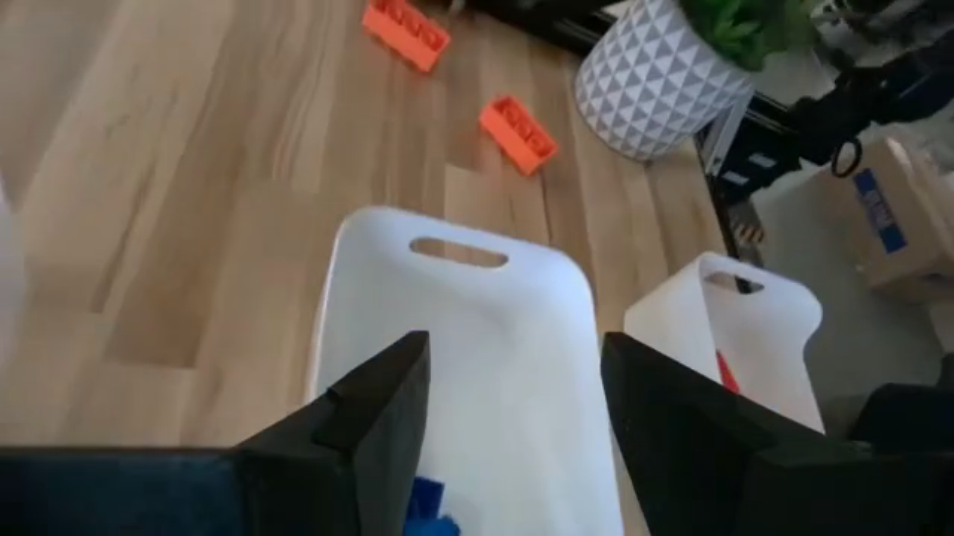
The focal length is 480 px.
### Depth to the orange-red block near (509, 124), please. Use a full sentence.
Measured from the camera, the orange-red block near (509, 124) is 38.8 cm away.

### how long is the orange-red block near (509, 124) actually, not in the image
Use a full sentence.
In real life, the orange-red block near (509, 124) is about 6.3 cm long.

